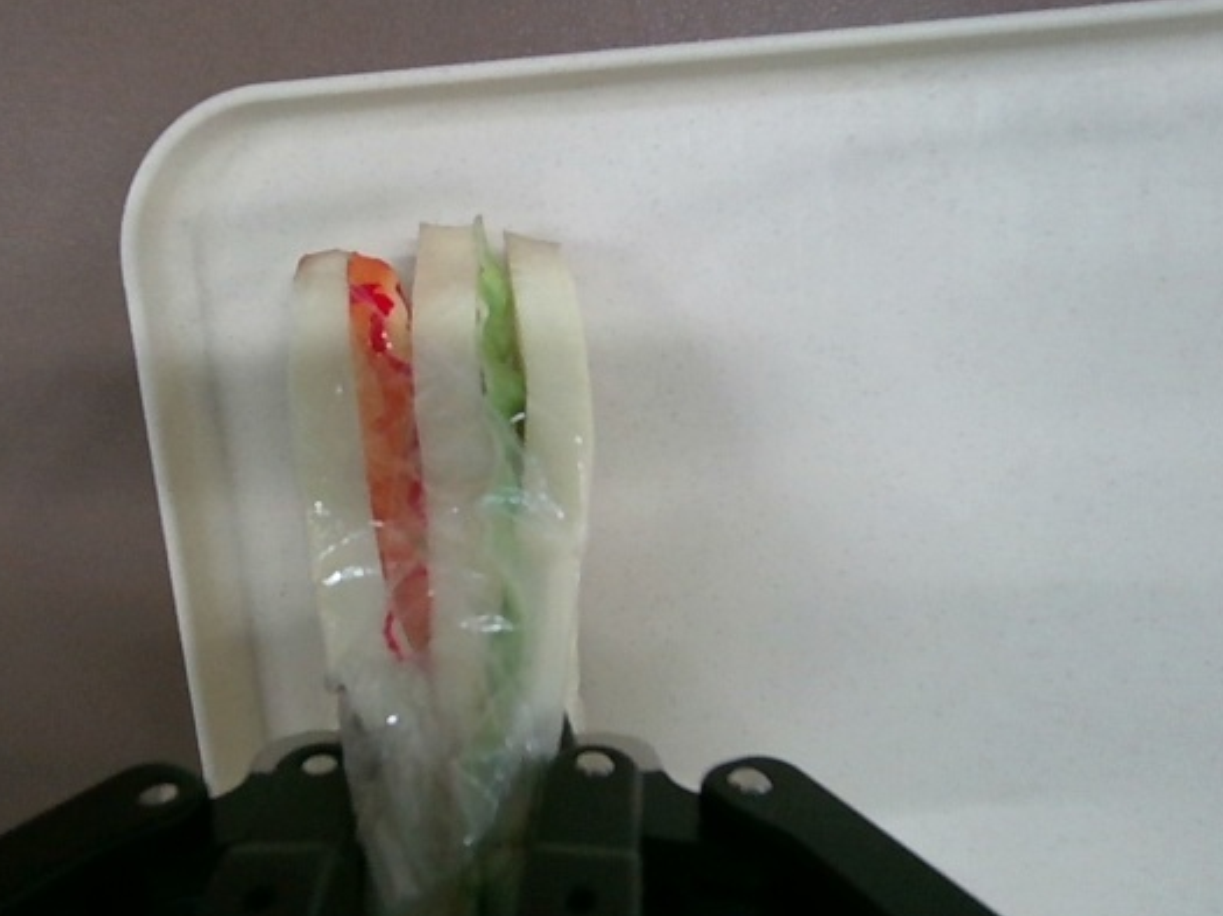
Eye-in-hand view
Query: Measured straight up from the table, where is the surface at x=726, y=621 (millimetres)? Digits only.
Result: 0
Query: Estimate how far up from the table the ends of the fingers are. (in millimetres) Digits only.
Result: 42
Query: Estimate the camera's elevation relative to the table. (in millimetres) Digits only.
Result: 193
